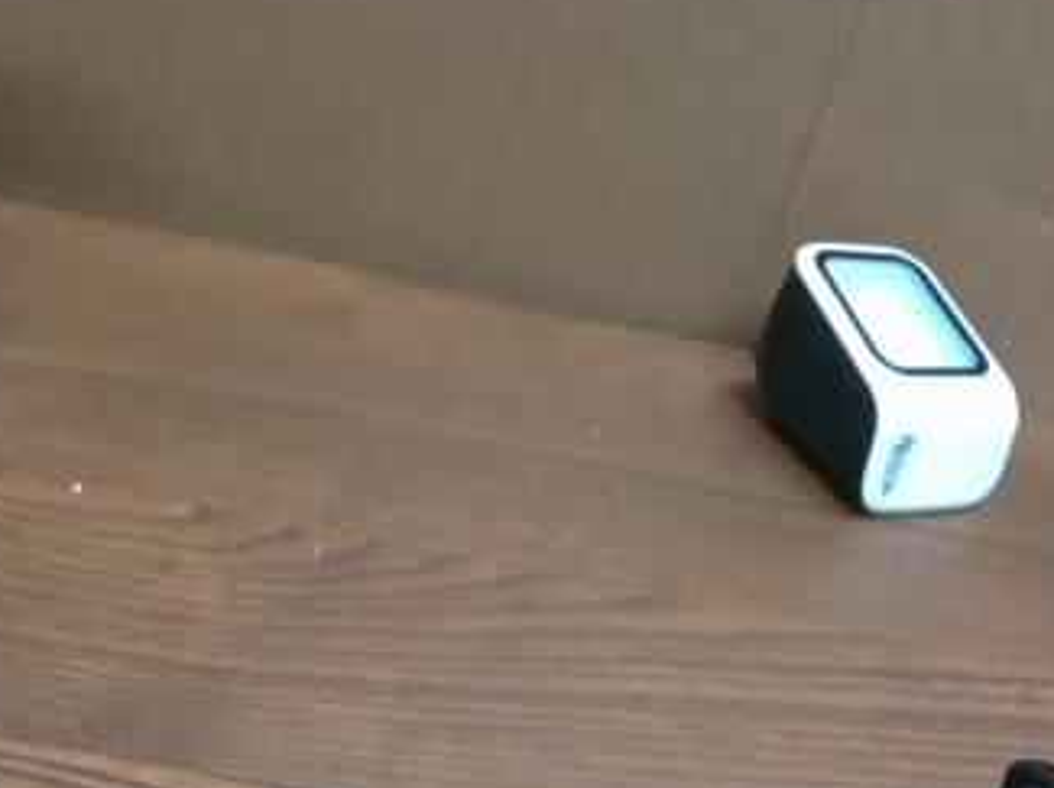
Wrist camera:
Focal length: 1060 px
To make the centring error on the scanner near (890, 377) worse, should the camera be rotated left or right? left
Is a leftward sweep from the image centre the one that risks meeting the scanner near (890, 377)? no
